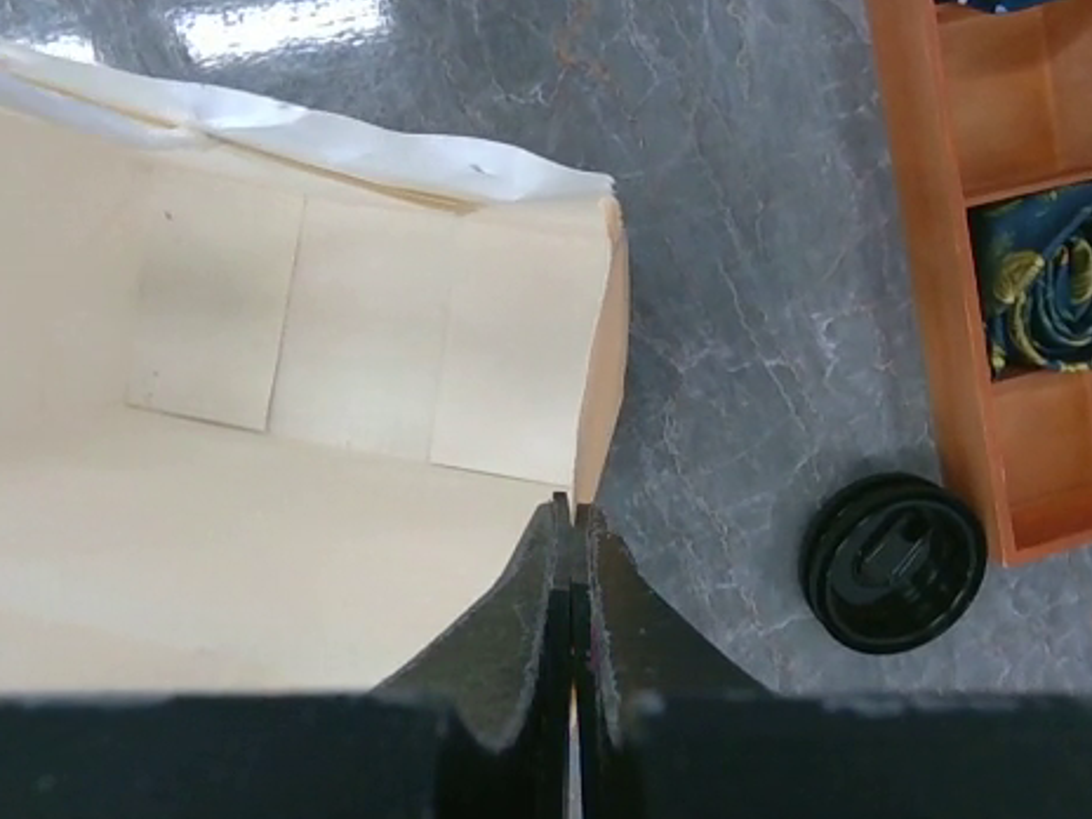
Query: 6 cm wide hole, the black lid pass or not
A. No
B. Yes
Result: A
